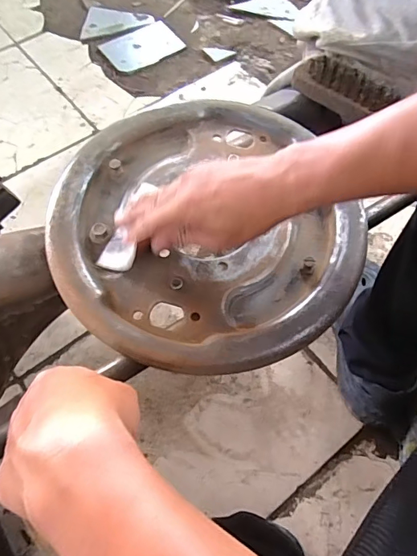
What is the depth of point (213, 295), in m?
0.41
